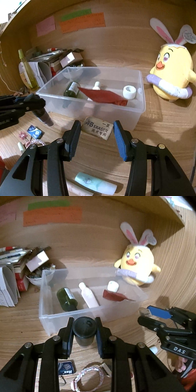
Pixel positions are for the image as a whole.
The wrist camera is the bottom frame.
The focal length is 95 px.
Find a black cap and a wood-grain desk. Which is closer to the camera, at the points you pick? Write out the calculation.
Black cap: pixel (84, 331), depth: about 9.8 cm
Wood-grain desk: pixel (11, 324), depth: about 19.1 cm
Comparison: 9.8 < 19.1
Closer: black cap
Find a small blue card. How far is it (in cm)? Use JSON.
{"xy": [66, 367], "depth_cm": 13.9}
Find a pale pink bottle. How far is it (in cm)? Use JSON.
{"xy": [89, 295], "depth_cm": 27.8}
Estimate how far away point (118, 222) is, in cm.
29.1
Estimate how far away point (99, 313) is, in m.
0.19
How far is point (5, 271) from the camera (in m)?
0.17
